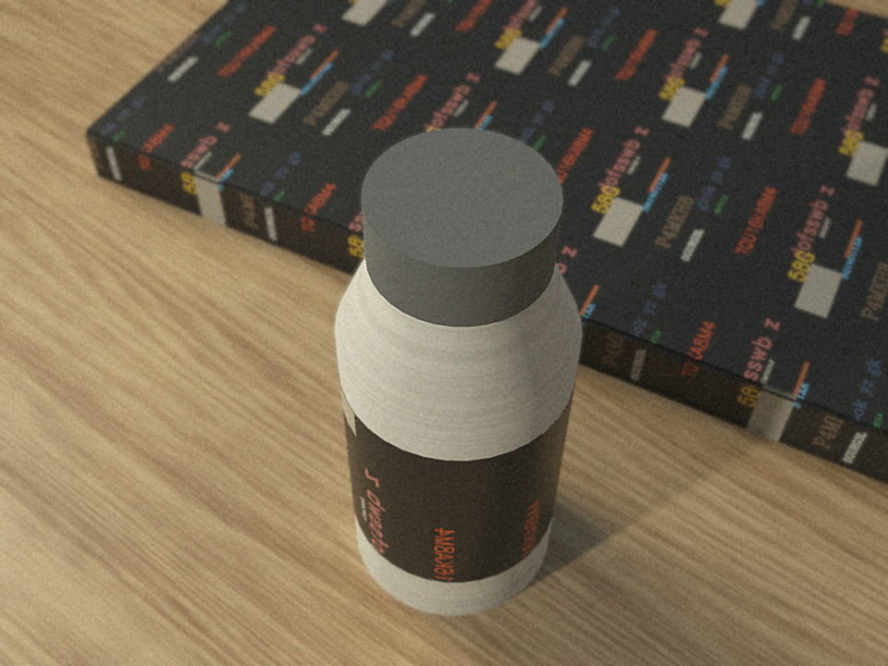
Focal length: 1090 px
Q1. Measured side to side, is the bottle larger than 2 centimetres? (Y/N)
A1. Y.

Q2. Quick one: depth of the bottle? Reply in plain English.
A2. Its depth is about 16.7 centimetres.

